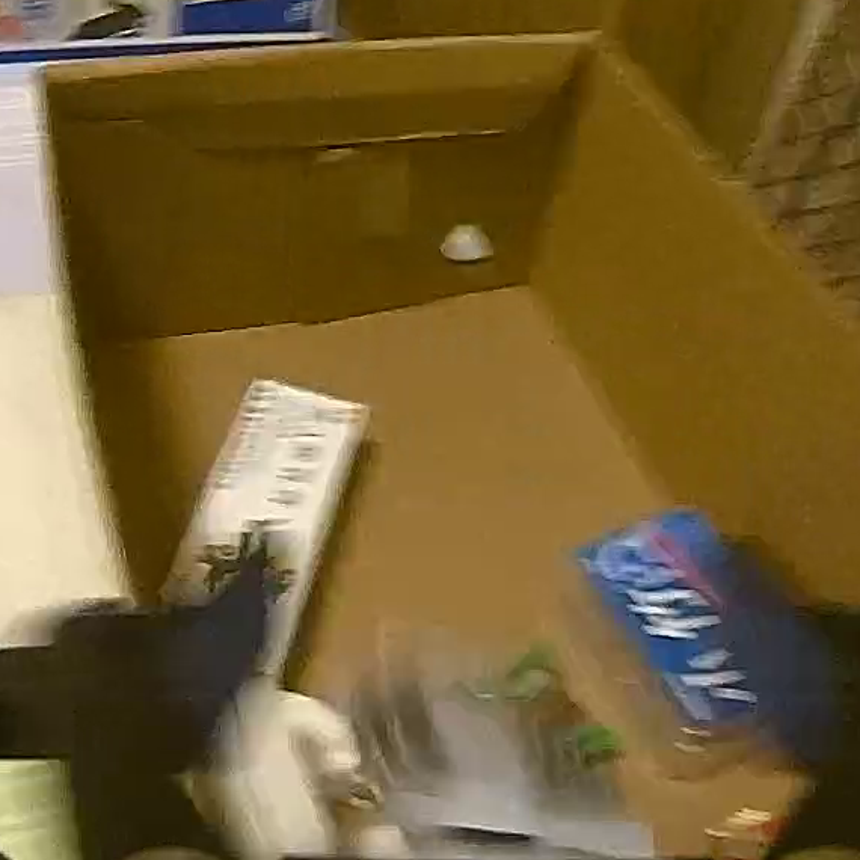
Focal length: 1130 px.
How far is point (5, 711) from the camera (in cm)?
8.1
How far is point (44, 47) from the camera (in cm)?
57.3
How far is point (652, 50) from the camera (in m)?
0.917
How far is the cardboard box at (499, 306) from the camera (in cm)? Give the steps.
Physical size ≈ 21.7 cm
Endpoints: (459, 39), (549, 639)
Size in the image = sqrt((549 - 459)^2 + (639 - 39)^2) = 607 px
Distance = focal length * physical size / size in the image = 1130 * 21.7 / 607 = 40.4 cm
